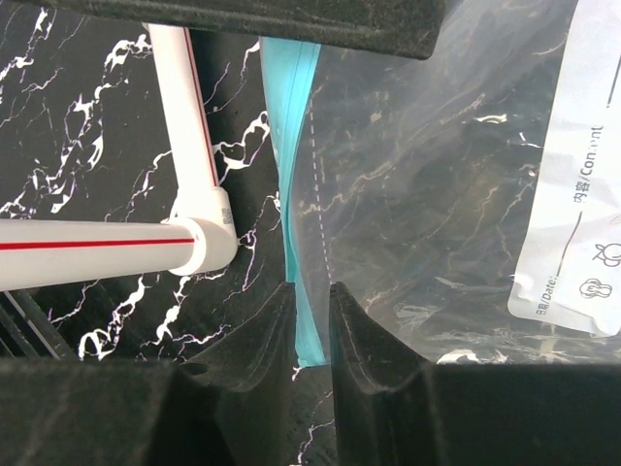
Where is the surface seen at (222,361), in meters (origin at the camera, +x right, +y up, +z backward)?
(-0.017, -0.024, -0.080)

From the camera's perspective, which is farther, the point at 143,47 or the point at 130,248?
the point at 143,47

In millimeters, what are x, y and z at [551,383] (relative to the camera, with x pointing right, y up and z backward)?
(19, -12, -32)

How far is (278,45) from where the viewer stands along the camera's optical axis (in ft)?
0.349

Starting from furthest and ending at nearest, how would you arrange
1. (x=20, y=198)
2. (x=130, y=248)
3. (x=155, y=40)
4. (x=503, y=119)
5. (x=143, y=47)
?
1. (x=20, y=198)
2. (x=143, y=47)
3. (x=155, y=40)
4. (x=503, y=119)
5. (x=130, y=248)

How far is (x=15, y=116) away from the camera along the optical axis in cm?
35.8

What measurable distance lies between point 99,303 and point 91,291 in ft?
0.038

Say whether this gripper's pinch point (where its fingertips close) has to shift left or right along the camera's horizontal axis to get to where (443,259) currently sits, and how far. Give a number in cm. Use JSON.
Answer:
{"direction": "right", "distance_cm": 8.3}

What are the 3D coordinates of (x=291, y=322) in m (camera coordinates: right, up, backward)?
(-0.005, -0.026, -0.120)

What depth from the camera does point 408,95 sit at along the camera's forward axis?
0.276m

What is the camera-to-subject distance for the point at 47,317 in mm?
345

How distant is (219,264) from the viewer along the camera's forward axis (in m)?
0.258

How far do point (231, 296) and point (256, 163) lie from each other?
0.090 metres

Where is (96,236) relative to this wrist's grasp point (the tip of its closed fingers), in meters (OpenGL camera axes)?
(-0.087, 0.019, -0.022)

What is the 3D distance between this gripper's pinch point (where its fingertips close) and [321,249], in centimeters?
15.5

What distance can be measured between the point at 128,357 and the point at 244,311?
0.349 ft

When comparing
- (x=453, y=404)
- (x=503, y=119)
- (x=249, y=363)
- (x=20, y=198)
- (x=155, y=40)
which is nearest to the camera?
(x=453, y=404)

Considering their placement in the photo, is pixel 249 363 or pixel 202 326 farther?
pixel 202 326

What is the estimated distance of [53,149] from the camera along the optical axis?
0.343 meters

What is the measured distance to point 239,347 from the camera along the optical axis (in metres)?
0.088

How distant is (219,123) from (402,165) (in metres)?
0.126

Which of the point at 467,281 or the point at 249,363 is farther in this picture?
the point at 467,281

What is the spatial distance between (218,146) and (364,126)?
0.101m

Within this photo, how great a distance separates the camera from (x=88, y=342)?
328 mm

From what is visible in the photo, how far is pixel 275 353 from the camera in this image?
8.5cm

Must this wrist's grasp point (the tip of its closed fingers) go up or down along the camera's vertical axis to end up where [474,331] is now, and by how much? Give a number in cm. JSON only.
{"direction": "down", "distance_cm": 3.9}

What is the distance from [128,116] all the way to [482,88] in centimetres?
24.8
